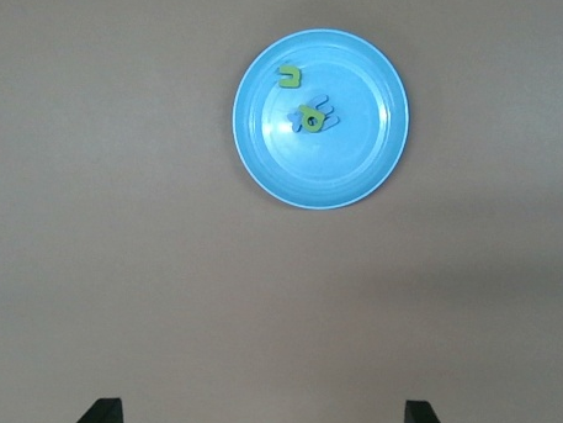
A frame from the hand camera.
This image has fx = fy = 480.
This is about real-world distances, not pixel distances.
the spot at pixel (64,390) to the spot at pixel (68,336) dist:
3.1 in
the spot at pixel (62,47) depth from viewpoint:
23.1 in
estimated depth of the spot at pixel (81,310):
24.4 in
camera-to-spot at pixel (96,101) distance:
23.3 in
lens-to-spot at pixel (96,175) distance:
23.6 in
